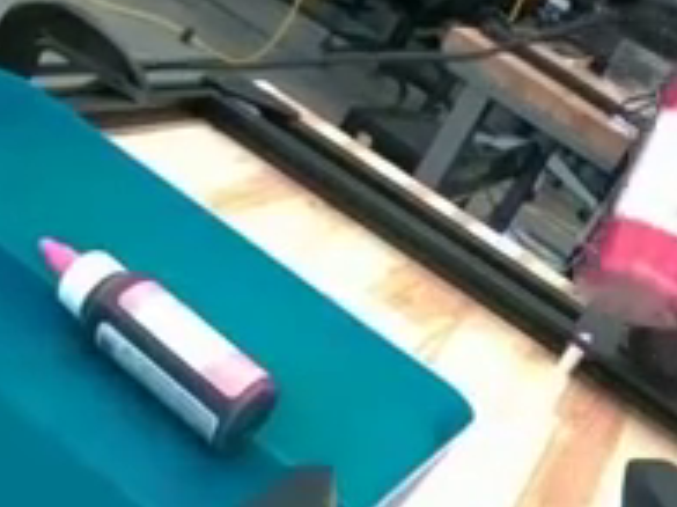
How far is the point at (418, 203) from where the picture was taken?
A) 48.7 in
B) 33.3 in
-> B
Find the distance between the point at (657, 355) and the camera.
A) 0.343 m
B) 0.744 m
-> B
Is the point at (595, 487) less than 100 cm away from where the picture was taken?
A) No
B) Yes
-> B
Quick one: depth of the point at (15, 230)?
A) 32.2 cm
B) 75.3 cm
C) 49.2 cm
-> C
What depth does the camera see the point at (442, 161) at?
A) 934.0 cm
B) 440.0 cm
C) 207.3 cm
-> C
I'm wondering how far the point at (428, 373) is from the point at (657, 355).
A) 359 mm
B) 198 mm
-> A
